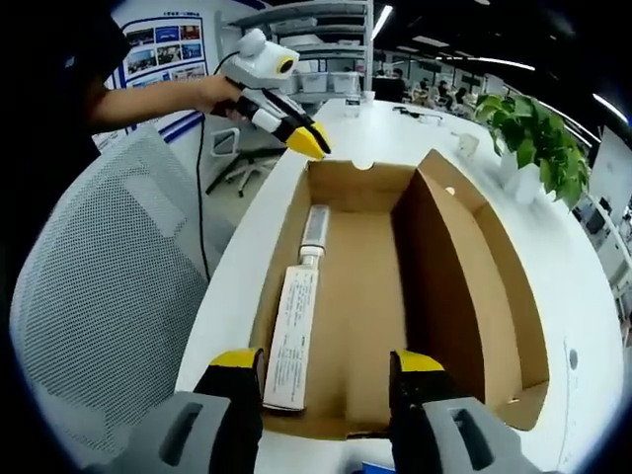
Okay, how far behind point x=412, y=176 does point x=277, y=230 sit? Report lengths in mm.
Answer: 44 millimetres
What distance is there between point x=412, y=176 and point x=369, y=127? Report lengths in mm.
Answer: 503 millimetres
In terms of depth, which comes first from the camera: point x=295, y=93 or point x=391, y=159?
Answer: point x=391, y=159
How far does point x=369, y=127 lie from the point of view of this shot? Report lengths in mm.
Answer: 629 millimetres
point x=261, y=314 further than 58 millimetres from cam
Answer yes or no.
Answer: yes
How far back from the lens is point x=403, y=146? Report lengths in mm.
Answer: 518 millimetres
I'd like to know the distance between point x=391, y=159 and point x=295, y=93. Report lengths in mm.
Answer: 2036 millimetres
